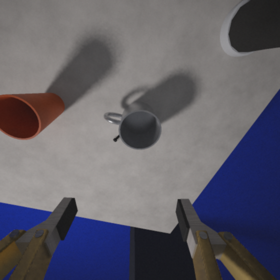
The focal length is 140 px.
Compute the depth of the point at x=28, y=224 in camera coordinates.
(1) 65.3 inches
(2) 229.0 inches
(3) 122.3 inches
(1) 65.3 inches

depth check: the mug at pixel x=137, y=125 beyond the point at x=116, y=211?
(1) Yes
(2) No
(2) No

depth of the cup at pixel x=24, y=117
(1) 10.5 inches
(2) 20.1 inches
(1) 10.5 inches

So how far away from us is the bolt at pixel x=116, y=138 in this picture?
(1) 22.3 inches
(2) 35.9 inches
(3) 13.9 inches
(3) 13.9 inches

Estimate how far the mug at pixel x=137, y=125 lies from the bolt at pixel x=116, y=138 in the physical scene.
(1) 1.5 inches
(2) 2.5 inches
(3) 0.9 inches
(2) 2.5 inches

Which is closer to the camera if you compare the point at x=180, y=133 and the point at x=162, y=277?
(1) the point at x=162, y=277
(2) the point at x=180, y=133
(2) the point at x=180, y=133

